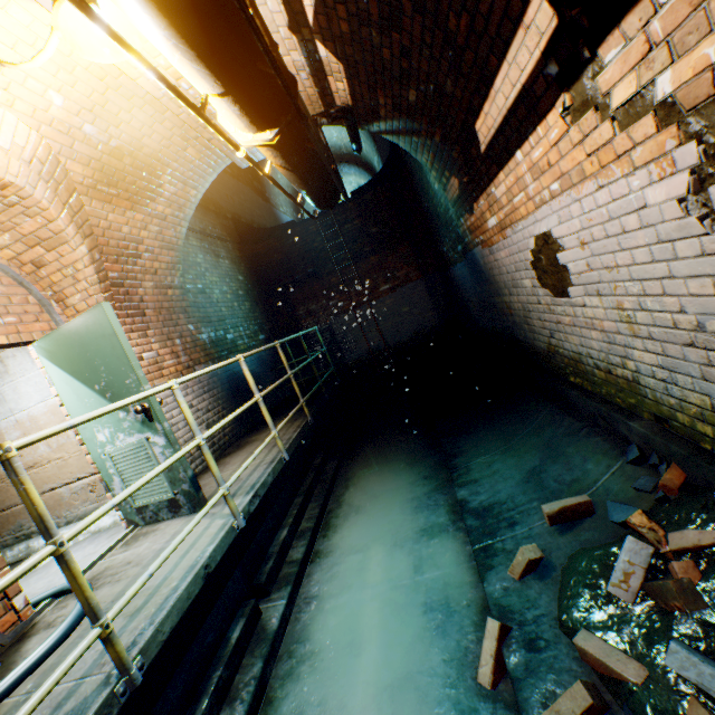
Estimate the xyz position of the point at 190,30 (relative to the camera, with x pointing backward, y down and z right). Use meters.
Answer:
(-1.55, -1.41, -0.72)

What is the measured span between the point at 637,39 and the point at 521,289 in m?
2.70

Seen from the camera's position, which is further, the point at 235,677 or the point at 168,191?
the point at 168,191

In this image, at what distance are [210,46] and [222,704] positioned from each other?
3.79 m

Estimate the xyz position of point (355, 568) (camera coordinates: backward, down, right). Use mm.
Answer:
(-3320, 1956, -16)

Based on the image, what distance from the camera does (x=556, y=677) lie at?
1769 millimetres

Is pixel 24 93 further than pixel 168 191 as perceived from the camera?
No

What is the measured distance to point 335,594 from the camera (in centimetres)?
310

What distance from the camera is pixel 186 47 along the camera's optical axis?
163cm

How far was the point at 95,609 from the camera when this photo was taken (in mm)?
1719

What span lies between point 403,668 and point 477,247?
462 cm

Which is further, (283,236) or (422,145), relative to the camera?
(283,236)

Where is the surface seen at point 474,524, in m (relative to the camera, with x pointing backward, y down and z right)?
(-3.05, 1.43, 1.00)

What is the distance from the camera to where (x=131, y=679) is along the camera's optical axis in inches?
69.0

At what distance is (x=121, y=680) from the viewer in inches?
68.4

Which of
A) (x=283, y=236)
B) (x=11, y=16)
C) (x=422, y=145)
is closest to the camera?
(x=11, y=16)

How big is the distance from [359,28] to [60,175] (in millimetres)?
2912

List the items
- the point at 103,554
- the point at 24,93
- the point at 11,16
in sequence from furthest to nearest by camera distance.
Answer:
the point at 103,554, the point at 24,93, the point at 11,16

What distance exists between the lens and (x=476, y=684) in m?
2.01

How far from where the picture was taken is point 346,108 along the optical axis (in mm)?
4094

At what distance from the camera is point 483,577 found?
8.26ft

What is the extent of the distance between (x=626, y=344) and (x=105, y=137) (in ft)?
15.8

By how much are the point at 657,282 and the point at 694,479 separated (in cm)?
117
